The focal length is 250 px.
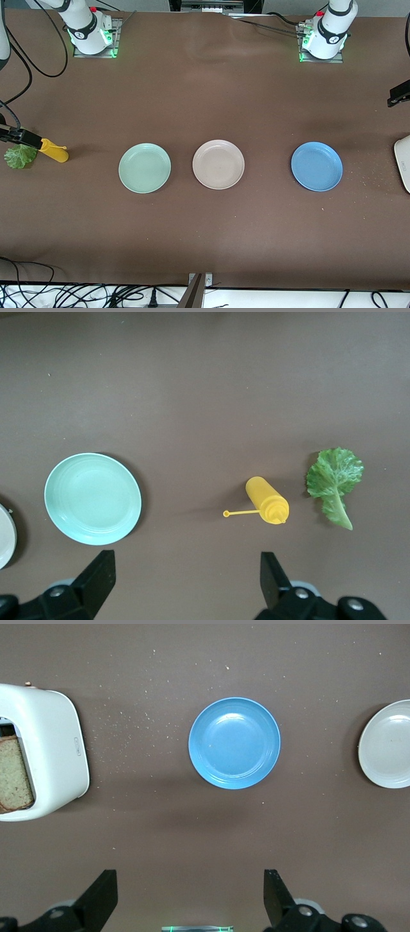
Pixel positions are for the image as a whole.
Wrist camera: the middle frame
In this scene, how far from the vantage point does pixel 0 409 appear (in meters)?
0.495

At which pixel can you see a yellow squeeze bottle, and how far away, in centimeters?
(268, 501), 39.3 centimeters

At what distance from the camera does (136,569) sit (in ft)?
1.863

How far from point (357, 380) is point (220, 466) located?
32.2 cm

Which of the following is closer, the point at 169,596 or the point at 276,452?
the point at 276,452

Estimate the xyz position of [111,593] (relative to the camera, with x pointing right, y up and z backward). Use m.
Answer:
(-0.225, -0.297, -0.579)

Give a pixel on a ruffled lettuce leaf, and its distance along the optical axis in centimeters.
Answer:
(335, 480), 50.7 centimeters

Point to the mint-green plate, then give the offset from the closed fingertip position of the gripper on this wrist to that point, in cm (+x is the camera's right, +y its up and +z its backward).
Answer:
(92, 498), offset (-23.1, -0.7, -36.4)

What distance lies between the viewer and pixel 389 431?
1.679 ft

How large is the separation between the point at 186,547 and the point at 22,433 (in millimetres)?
420

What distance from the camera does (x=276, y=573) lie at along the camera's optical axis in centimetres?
12.1

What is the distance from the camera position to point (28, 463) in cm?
51.7

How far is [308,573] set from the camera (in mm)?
575

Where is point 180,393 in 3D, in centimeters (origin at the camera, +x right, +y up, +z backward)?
(-5.2, 14.5, -49.2)

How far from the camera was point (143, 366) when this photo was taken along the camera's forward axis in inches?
18.97

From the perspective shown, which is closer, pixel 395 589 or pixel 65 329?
pixel 65 329

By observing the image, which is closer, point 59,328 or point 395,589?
point 59,328

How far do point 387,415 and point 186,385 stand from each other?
416mm

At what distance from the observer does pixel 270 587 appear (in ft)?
0.409

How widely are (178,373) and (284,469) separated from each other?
0.963ft
